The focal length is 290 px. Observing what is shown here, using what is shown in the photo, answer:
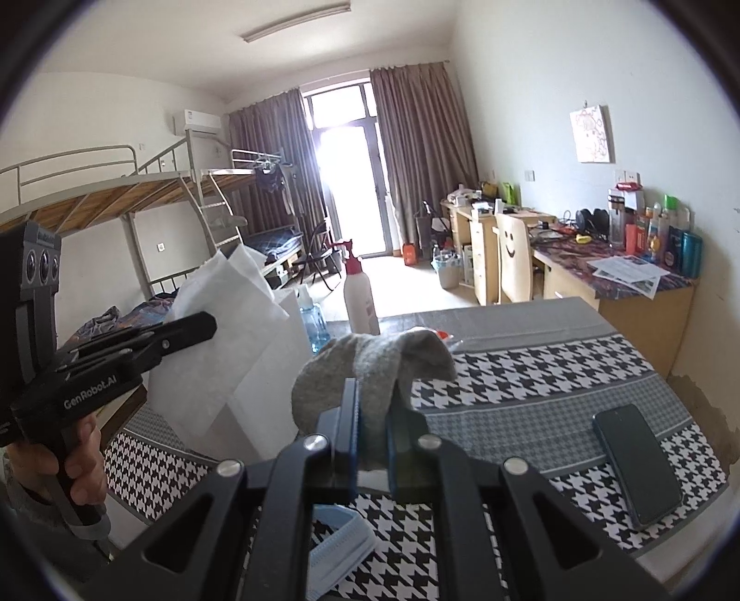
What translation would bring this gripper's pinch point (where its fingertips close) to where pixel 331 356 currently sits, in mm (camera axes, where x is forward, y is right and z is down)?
(19, -22, -15)

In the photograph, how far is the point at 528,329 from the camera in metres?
0.461

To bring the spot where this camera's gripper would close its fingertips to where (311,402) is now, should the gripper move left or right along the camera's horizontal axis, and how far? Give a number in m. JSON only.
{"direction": "left", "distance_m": 0.031}

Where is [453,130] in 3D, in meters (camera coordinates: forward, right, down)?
(3.047, 1.084, -2.438)

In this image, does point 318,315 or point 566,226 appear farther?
point 566,226

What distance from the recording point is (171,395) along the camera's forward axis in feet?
0.496

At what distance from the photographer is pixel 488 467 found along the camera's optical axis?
0.069 m

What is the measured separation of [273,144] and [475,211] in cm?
313.6

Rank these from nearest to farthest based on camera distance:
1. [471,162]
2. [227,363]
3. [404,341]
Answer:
[404,341], [227,363], [471,162]

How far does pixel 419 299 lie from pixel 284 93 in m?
3.477

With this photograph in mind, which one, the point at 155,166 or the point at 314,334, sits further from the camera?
the point at 155,166

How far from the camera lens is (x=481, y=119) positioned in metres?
2.462

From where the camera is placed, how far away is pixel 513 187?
2183 millimetres

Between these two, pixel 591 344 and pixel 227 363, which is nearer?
pixel 227 363

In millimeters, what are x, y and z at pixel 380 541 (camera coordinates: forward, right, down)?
(197, 9, 204)

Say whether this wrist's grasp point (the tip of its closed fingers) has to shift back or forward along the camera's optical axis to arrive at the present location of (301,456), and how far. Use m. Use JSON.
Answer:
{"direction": "back", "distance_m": 0.057}

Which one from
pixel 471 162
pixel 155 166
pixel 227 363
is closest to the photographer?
pixel 227 363

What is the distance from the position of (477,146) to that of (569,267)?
3070 mm

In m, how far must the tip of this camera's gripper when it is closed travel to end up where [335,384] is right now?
0.020

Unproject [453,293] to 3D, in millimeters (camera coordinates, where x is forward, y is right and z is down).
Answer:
(2520, 757, -200)

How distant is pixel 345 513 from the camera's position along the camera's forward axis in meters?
0.192

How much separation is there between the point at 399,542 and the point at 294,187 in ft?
13.127

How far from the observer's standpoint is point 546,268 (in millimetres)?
864

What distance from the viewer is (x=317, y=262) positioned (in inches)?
129.57

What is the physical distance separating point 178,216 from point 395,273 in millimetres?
2668

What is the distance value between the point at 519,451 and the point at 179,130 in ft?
13.114

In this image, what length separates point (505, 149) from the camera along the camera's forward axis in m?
2.123
